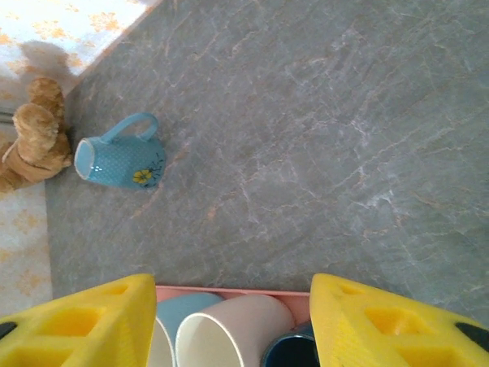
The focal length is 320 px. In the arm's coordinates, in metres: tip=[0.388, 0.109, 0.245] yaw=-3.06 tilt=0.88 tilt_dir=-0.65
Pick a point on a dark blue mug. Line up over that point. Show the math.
Dark blue mug: pixel (292, 348)
Spot straight below the gripper: (416, 230)
Offset right in the picture ≈ -0.087 m
Offset up in the picture ≈ -0.101 m
Picture right, in the arm's axes = (cos(yaw), sin(yaw)) = (cos(-3.06), sin(-3.06)) = (-0.997, -0.082)
Picture up, in the arm's axes = (-sin(yaw), cos(yaw)) = (0.082, -0.997)
Move = offset right × picture right + offset up × picture up = -0.087 × (-0.997, -0.082) + (-0.101) × (0.082, -0.997) = (0.078, 0.108) m
Goal = tip + move = (0.388, 0.109) + (0.078, 0.108) = (0.466, 0.217) m
Distance to move = √(0.078² + 0.108²) = 0.133 m
Lined up already (within 0.02 m)? 0.133 ≥ 0.02, so no
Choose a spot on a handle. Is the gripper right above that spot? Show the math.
Handle: pixel (107, 138)
Spot straight below the gripper: (416, 230)
Offset right in the picture ≈ -0.337 m
Offset up in the picture ≈ 0.105 m
Picture right, in the arm's axes = (cos(yaw), sin(yaw)) = (cos(-3.06), sin(-3.06)) = (-0.997, -0.082)
Picture up, in the arm's axes = (-sin(yaw), cos(yaw)) = (0.082, -0.997)
Move = offset right × picture right + offset up × picture up = -0.337 × (-0.997, -0.082) + 0.105 × (0.082, -0.997) = (0.345, -0.077) m
Goal = tip + move = (0.388, 0.109) + (0.345, -0.077) = (0.733, 0.032) m
Distance to move = √(0.345² + (-0.077)²) = 0.353 m
Lined up (within 0.02 m)? 0.353 ≥ 0.02, so no
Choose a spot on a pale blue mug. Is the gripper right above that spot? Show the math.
Pale blue mug: pixel (172, 310)
Spot straight below the gripper: (416, 230)
Offset right in the picture ≈ -0.204 m
Offset up in the picture ≈ -0.087 m
Picture right, in the arm's axes = (cos(yaw), sin(yaw)) = (cos(-3.06), sin(-3.06)) = (-0.997, -0.082)
Picture up, in the arm's axes = (-sin(yaw), cos(yaw)) = (0.082, -0.997)
Move = offset right × picture right + offset up × picture up = -0.204 × (-0.997, -0.082) + (-0.087) × (0.082, -0.997) = (0.196, 0.103) m
Goal = tip + move = (0.388, 0.109) + (0.196, 0.103) = (0.584, 0.212) m
Distance to move = √(0.196² + 0.103²) = 0.221 m
Lined up (within 0.02 m)? 0.221 ≥ 0.02, so no
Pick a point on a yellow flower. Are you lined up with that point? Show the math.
Yellow flower: pixel (141, 176)
Spot straight below the gripper: (416, 230)
Offset right in the picture ≈ -0.333 m
Offset up in the picture ≈ 0.057 m
Picture right, in the arm's axes = (cos(yaw), sin(yaw)) = (cos(-3.06), sin(-3.06)) = (-0.997, -0.082)
Picture up, in the arm's axes = (-sin(yaw), cos(yaw)) = (0.082, -0.997)
Move = offset right × picture right + offset up × picture up = -0.333 × (-0.997, -0.082) + 0.057 × (0.082, -0.997) = (0.337, -0.030) m
Goal = tip + move = (0.388, 0.109) + (0.337, -0.030) = (0.725, 0.079) m
Distance to move = √(0.337² + (-0.030)²) = 0.338 m
Lined up (within 0.02 m)? 0.338 ≥ 0.02, so no
